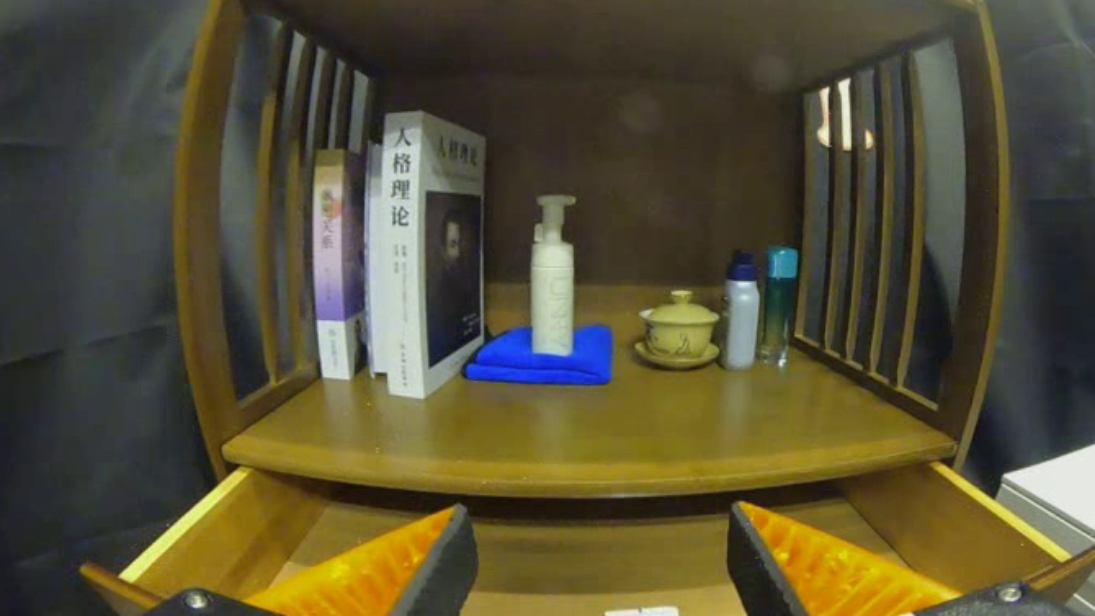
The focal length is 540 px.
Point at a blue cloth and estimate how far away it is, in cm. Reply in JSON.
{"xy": [509, 361], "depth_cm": 49.5}
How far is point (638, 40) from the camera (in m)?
0.47
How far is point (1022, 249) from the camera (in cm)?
89.8
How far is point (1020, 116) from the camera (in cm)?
84.6
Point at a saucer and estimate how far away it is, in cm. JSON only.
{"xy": [661, 361], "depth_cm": 53.8}
